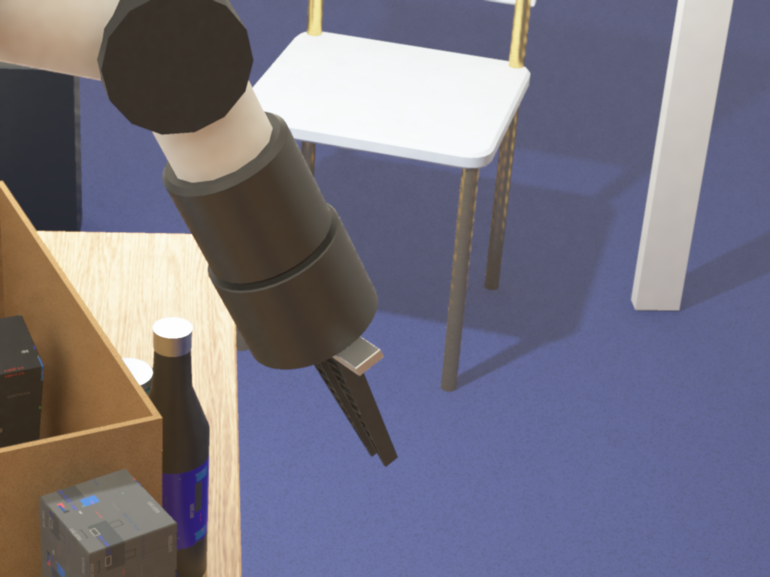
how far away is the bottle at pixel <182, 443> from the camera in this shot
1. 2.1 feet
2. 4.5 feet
2
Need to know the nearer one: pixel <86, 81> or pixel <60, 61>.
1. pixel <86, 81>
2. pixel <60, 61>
2
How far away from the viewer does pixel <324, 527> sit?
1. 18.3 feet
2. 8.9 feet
2
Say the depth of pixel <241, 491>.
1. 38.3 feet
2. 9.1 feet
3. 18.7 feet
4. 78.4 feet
2
